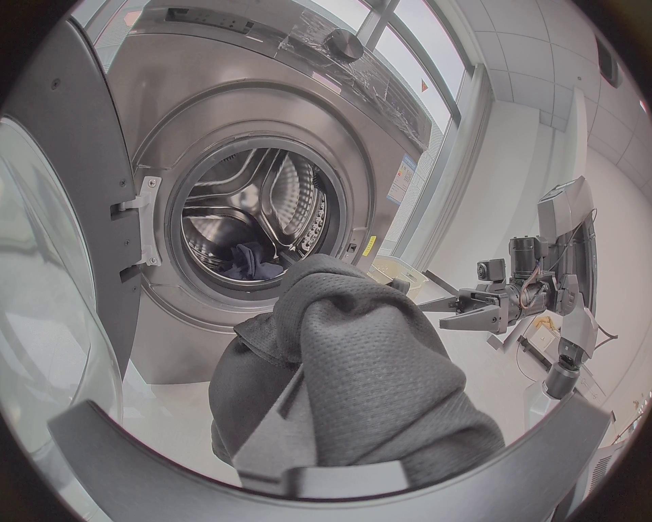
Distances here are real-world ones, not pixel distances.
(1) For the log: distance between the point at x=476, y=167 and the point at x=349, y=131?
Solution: They're about 255.9 centimetres apart.
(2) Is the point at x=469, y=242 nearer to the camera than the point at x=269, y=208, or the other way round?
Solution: Should be the point at x=269, y=208.
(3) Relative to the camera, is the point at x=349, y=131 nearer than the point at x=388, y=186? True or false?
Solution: True.
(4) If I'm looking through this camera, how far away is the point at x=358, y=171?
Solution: Depth: 30.4 centimetres.
